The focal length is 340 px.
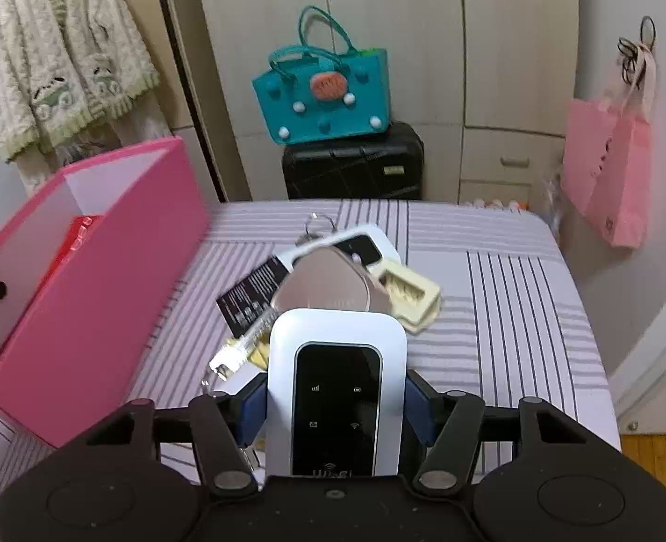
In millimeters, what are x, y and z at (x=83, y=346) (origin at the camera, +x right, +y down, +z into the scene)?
(-176, 49, 194)

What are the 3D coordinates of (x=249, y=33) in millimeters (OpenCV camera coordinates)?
(-235, -682, 807)

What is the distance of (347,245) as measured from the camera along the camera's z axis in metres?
0.297

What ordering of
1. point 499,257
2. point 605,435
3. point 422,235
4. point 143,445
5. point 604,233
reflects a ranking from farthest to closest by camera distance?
1. point 604,233
2. point 422,235
3. point 499,257
4. point 605,435
5. point 143,445

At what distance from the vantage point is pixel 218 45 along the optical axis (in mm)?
833

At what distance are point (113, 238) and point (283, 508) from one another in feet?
0.830

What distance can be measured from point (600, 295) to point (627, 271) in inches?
5.85

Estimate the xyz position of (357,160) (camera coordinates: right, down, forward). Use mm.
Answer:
(58, -269, 819)

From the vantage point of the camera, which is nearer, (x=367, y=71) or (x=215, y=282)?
(x=215, y=282)

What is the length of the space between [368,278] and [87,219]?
0.396 meters

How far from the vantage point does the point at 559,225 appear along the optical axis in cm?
94.8

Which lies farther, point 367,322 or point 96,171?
point 96,171

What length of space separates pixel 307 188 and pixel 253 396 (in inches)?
32.18

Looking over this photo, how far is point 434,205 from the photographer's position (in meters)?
0.364

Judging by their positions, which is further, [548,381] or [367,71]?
[367,71]

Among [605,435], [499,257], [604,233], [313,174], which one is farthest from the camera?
[313,174]

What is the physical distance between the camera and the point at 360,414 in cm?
11.4

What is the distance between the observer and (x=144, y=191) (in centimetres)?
26.8

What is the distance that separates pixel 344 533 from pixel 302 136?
35.28 inches

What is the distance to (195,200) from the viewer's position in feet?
1.154

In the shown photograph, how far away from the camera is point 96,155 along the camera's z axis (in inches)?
46.82

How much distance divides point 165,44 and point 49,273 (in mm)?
991

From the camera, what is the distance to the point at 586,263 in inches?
30.89
